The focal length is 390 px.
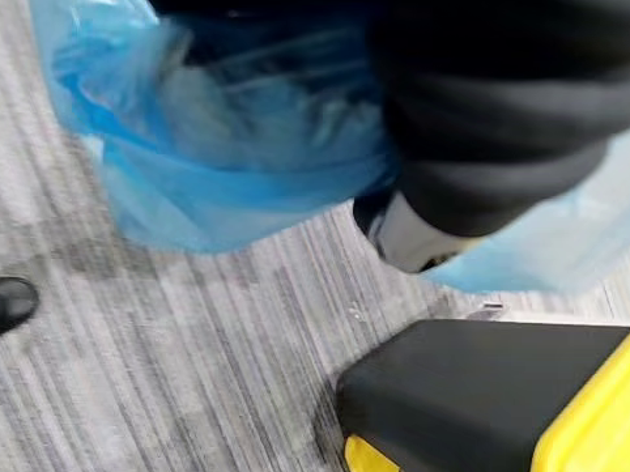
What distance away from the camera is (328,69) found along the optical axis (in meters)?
0.079

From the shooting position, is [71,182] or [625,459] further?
[71,182]

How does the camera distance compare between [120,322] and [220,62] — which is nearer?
[220,62]

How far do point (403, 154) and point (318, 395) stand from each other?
0.666 m

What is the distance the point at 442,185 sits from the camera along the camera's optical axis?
67 mm

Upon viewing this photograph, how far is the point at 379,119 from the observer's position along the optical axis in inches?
3.11

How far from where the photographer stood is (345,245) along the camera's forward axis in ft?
2.365

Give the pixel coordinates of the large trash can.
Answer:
(468, 412)

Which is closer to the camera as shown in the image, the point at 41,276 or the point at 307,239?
the point at 41,276

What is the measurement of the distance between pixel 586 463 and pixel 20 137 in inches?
27.85

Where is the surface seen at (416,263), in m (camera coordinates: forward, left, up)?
(0.097, -0.025, -0.007)

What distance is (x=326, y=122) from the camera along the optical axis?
0.085 meters

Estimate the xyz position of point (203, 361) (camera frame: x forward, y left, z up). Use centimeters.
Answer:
(60.3, 16.5, -18.6)

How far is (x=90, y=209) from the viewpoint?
1.845 feet

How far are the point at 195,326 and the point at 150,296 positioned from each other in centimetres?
7.7

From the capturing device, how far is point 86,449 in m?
0.541

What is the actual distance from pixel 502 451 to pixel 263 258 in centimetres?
42.4

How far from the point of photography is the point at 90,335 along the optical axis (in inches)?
21.68
